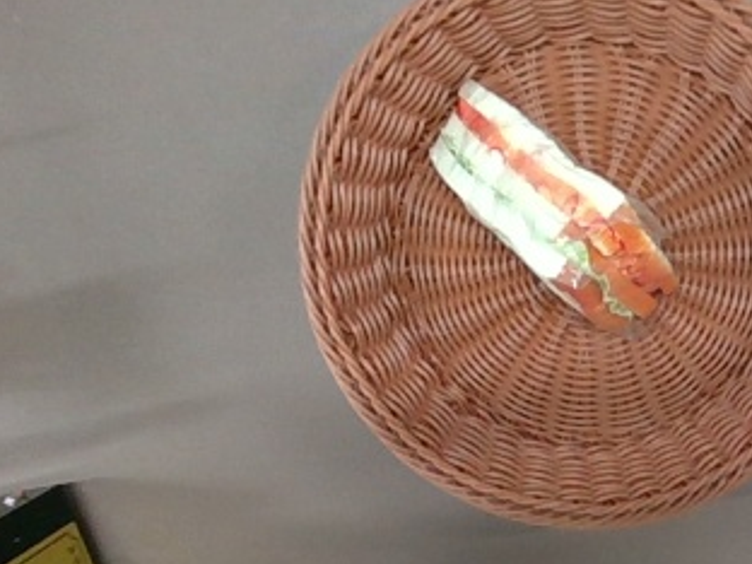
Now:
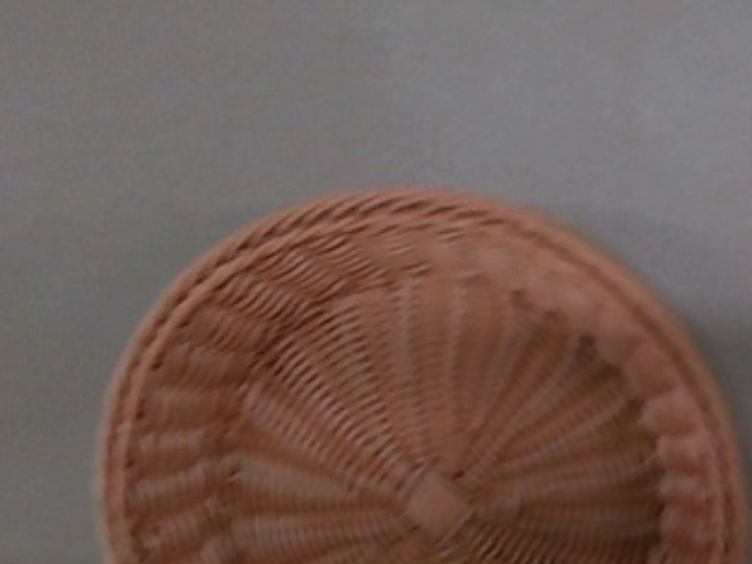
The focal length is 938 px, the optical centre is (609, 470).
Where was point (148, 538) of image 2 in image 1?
[351, 323]
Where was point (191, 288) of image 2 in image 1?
[357, 80]
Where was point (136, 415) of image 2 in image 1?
[327, 209]
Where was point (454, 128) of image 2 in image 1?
out of view
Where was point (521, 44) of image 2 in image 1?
out of view
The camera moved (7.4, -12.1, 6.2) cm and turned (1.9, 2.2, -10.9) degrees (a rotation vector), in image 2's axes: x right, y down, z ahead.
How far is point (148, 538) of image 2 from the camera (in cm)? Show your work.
Match in image 1: (351, 323)
Lens distortion: small
With the camera's turn undone = (351, 323) rotated by (-1.9, -2.2, 10.9) degrees = (343, 303)
Parallax in y = 303 − 538 = -235 px
Pixels from centre = 303 − 470 = -167 px
Depth = (focal length × move down − pixels from centre × move ahead) / parallax = (938 × (-12.1) − (-167) × 6.2) / (-235) = (-11349.8 − (-1035.4)) / (-235) = -10314.4 / (-235) = 43.9 cm
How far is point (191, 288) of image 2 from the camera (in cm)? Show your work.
Match in image 1: (357, 80)
Lens distortion: small
With the camera's turn undone = (357, 80) rotated by (-1.9, -2.2, 10.9) degrees = (397, 69)
Parallax in y = 69 − 288 = -219 px
Pixels from centre = 69 − 470 = -401 px
Depth = (focal length × move down − pixels from centre × move ahead) / parallax = (938 × (-12.1) − (-401) × 6.2) / (-219) = (-11349.8 − (-2486.2)) / (-219) = -8863.6 / (-219) = 40.5 cm
